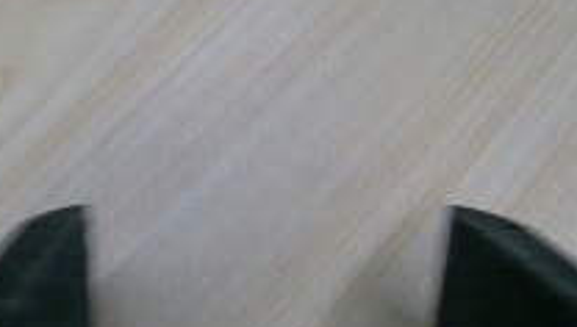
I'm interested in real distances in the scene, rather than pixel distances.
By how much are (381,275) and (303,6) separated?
6.7 centimetres

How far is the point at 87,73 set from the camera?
0.421 ft

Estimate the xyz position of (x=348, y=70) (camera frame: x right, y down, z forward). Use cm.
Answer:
(1.3, -2.0, 13.8)

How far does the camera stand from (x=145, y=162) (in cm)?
12.0

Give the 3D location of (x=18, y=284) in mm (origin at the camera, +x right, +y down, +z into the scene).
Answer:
(-32, 14, 66)

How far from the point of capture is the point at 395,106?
0.134 metres

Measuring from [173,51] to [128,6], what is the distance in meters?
0.017

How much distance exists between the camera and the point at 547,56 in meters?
0.147

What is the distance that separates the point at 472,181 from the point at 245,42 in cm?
5.7

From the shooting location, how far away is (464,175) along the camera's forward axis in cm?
12.8

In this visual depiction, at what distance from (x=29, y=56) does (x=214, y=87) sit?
0.042 m

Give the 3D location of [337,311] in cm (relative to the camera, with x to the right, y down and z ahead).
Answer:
(0.9, 2.7, 11.0)

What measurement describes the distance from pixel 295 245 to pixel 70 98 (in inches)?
2.24

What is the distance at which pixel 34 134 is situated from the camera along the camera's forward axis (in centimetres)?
11.9

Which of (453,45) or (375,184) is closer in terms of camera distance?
(375,184)

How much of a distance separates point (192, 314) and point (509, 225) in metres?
0.054

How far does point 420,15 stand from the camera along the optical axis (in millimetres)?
149

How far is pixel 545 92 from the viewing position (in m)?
0.142

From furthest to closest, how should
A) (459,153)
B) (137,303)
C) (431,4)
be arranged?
(431,4) > (459,153) > (137,303)

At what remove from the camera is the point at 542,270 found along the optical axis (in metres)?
0.076

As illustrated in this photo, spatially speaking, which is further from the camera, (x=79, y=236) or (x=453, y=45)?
(x=453, y=45)

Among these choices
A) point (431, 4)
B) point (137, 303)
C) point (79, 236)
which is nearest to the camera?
point (79, 236)

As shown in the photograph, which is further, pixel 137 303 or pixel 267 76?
pixel 267 76
